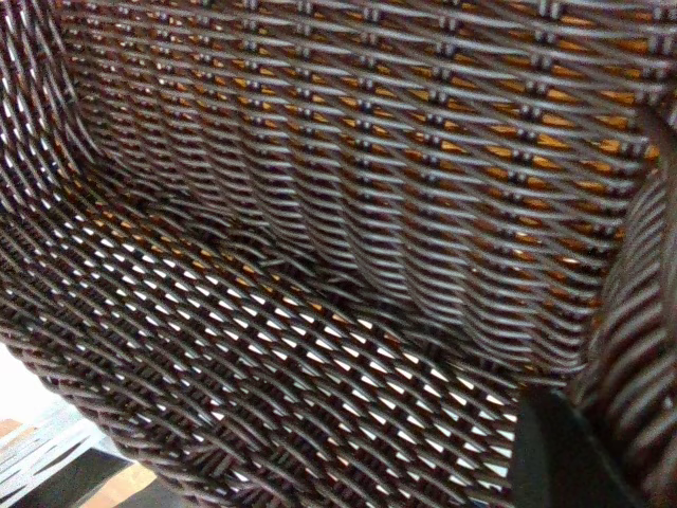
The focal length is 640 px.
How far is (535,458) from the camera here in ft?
0.325

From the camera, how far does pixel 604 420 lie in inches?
4.22

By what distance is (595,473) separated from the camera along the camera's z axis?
0.306 ft

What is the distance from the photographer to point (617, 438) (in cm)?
10.2

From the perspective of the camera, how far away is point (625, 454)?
0.098 m

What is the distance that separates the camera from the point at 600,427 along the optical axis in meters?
0.107

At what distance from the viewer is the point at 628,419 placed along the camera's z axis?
0.336ft

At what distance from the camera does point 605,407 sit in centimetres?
10.8
